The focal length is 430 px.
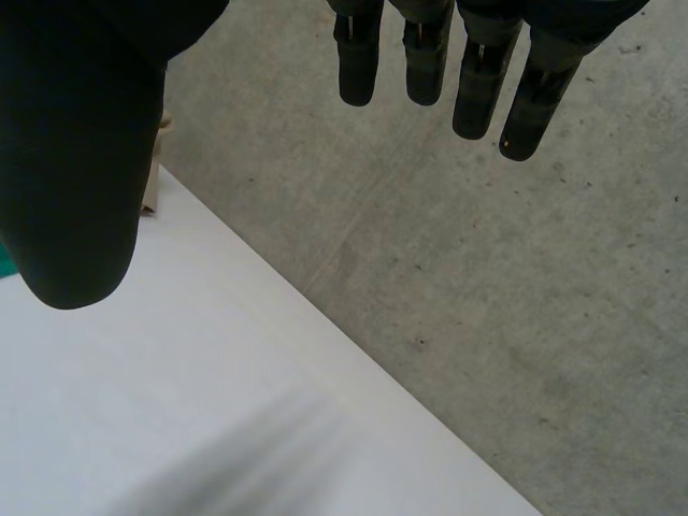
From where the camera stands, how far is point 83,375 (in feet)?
1.124

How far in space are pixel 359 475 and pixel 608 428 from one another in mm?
369

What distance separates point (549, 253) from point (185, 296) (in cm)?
49.5

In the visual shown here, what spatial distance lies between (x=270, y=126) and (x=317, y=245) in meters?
0.237

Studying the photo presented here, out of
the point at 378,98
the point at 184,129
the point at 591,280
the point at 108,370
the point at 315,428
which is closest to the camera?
the point at 108,370

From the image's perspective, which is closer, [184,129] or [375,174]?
[375,174]

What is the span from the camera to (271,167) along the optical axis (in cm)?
77.3

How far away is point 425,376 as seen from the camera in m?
0.671

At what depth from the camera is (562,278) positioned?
23.15 inches

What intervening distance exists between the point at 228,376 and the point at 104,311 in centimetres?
14.0

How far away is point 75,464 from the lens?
0.925 feet

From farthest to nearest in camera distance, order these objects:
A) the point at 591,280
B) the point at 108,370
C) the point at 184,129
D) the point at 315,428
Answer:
1. the point at 184,129
2. the point at 591,280
3. the point at 315,428
4. the point at 108,370

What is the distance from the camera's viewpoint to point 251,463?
0.368 metres

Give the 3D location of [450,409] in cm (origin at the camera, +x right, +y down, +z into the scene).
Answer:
(17.2, 24.0, 65.6)

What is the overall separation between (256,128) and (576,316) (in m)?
0.613

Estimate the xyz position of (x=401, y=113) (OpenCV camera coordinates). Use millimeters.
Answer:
(97, -225, 674)

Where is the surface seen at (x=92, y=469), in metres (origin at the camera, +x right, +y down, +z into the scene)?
(-0.169, 0.147, 0.286)

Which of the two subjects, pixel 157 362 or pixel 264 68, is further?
pixel 264 68

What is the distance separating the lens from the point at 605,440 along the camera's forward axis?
0.572 metres

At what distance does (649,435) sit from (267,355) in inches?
20.12

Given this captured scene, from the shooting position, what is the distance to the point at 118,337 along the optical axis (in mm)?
401

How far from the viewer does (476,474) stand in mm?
585
